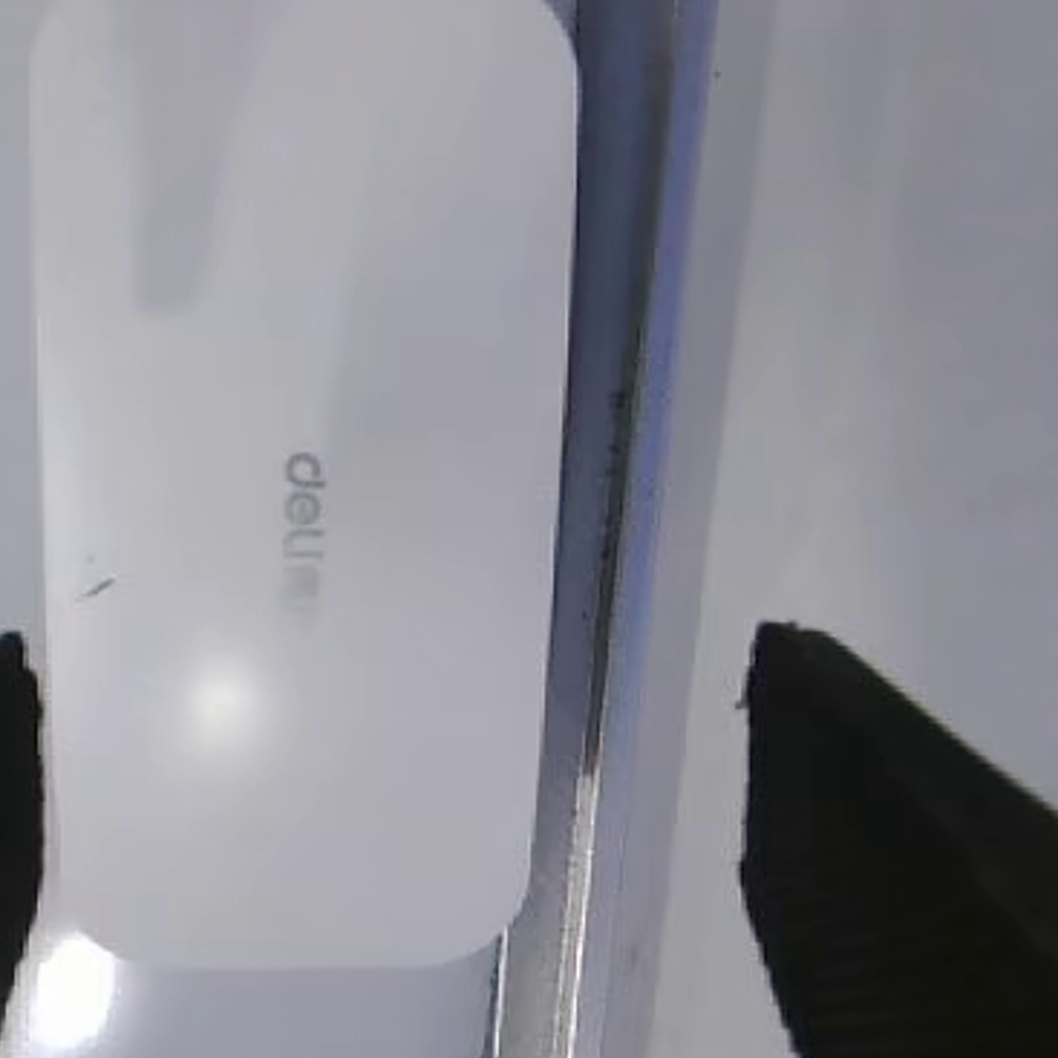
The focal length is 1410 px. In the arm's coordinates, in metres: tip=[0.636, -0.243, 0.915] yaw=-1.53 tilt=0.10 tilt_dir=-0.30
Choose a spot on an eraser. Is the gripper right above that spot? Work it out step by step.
Eraser: pixel (298, 566)
Where the gripper would land: (365, 467)
Offset right in the picture ~ -0.009 m
Offset up in the picture ~ -0.014 m
Picture right, in the arm's axes = (cos(yaw), sin(yaw)) = (cos(-1.53), sin(-1.53)) = (0.041, -0.999)
Picture up, in the arm's axes = (-sin(yaw), cos(yaw)) = (0.999, 0.041)
Move = offset right * picture right + offset up * picture up = -0.009 * (0.041, -0.999) + (-0.014) * (0.999, 0.041) = (-0.014, 0.008) m
New position = tip + move = (0.636, -0.243) + (-0.014, 0.008) = (0.622, -0.235) m
Length of the move = sqrt((-0.014)**2 + 0.008**2) = 0.016 m
Lined up (within 0.02 m)? 0.016 < 0.02, so yes
